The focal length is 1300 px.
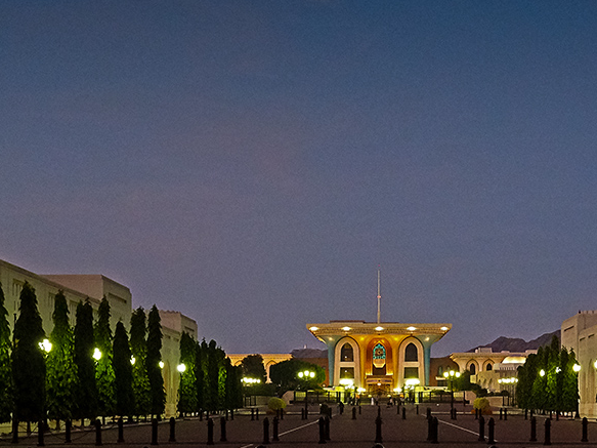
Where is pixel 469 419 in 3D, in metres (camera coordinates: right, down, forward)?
(10.45, 11.96, 78.91)

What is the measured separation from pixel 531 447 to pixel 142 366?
36.3 m

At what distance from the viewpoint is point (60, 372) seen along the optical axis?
180ft

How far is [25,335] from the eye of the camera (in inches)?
1918

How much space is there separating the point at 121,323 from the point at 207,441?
2371cm

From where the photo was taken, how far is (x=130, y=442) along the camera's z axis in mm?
43595

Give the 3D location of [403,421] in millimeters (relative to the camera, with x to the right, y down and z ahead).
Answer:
(5773, 10832, 70893)

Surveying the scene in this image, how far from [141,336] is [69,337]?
602 inches

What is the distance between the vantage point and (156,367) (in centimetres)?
7313

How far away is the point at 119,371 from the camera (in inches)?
2549

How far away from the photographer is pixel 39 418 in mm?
47719

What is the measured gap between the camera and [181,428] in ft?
200

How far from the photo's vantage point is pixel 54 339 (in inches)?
2179

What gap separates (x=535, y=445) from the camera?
40110 mm

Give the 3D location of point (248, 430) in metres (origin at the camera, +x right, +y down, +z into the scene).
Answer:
(-2.18, 8.98, 56.81)

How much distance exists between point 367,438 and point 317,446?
767cm

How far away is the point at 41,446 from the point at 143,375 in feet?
102

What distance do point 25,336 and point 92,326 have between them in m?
10.3
